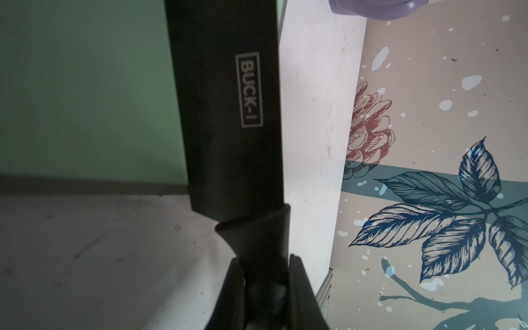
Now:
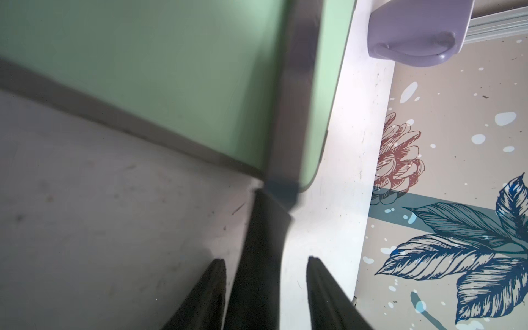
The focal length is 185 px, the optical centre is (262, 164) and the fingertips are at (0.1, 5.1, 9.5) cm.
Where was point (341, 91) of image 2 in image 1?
[293, 54]
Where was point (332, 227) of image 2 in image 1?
[296, 214]
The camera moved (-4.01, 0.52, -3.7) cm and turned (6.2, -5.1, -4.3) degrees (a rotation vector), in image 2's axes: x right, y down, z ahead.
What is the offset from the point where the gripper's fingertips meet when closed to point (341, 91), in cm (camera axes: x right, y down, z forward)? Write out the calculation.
In image 1: (293, 54)
Lens distortion: small
With the camera's turn undone = (293, 54) rotated by (-6.2, 5.1, 4.3) degrees = (315, 81)
Disparity in x = 315 - 341 = -26 px
Pixels from centre = 315 - 262 = 53 px
Depth = (focal length * move right - pixels from centre * move ahead) / disparity = (185 * (-4.01) - 53 * (-3.7)) / (-26) = (-741.85 - (-196.1)) / (-26) = -545.75 / (-26) = 21.0 cm
Right of the camera: about 9.0 cm
Down from the camera: about -7.6 cm
From the fingertips = (right, down, depth) - fingertips = (9.0, -7.6, 21.0) - (0.1, 5.1, 9.5) = (8.9, -12.7, 11.5) cm
If I closed now, would that point be between the fingertips? no
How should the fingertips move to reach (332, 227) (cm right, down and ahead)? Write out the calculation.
In image 1: (296, 214)
Lens distortion: small
With the camera's turn undone = (296, 214) rotated by (-6.2, 5.1, 4.3) degrees = (310, 241)
Disparity in x = 310 - 332 = -22 px
Pixels from centre = 310 - 262 = 48 px
Depth = (focal length * move right - pixels from centre * move ahead) / disparity = (185 * (-4.01) - 48 * (-3.7)) / (-22) = (-741.85 - (-177.6)) / (-22) = -564.25 / (-22) = 25.6 cm
Right of the camera: about 9.7 cm
Down from the camera: about 8.2 cm
From the fingertips = (right, down, depth) - fingertips = (9.7, 8.2, 25.6) - (0.1, 5.1, 9.5) = (9.6, 3.1, 16.1) cm
If I closed now, would that point be between the fingertips? no
